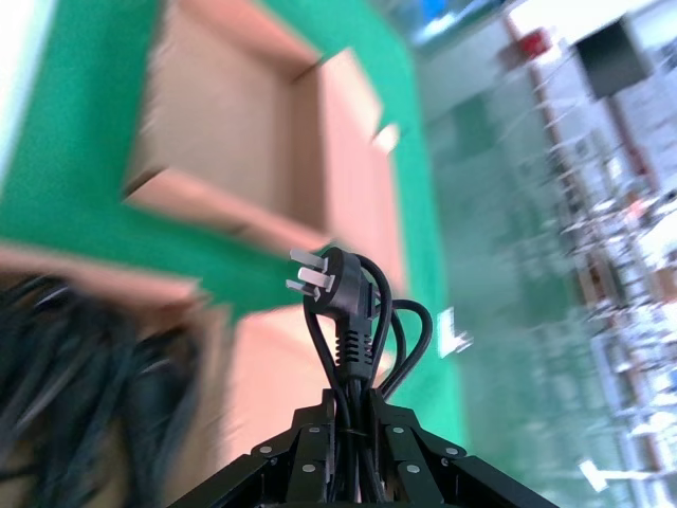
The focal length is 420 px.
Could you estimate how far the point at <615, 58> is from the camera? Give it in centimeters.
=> 467.6 cm or so.
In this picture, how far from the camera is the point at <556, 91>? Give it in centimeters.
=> It's about 503.3 cm away.
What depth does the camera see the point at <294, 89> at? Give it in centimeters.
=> Its depth is about 49.9 cm.
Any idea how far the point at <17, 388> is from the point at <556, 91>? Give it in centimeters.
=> My estimate is 596.6 cm.
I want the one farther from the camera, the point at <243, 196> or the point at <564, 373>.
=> The point at <564, 373> is the farther one.
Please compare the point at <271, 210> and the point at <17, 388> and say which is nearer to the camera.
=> I'd say the point at <17, 388>.
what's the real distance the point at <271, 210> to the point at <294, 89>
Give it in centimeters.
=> Straight line: 17.2 cm.
